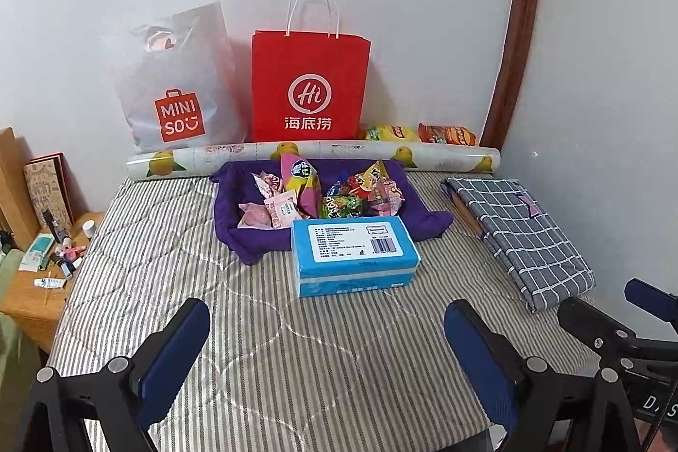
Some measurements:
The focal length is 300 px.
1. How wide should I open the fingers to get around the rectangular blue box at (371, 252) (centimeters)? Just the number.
9.6
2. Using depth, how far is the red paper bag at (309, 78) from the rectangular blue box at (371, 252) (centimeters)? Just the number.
36.0
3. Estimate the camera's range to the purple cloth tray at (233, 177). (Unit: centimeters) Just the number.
51.0
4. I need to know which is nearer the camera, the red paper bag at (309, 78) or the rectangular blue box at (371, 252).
rectangular blue box
